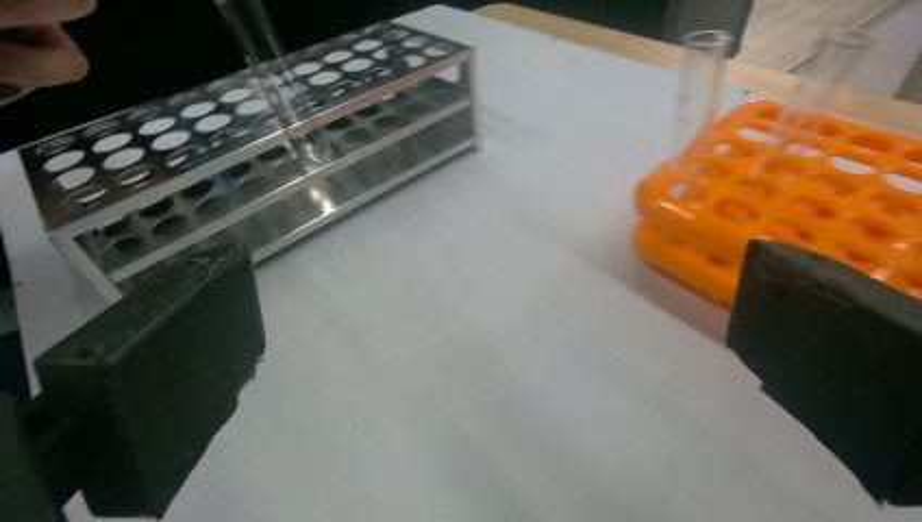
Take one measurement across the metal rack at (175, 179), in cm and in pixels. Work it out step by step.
True size ≈ 24.1 cm
Edges: (48, 236), (473, 88)
Size in pixels = √((473 − 48)² + (236 − 88)²) = 450 px
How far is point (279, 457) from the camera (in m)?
0.193
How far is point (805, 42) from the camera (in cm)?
206.7
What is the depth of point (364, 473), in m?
0.186
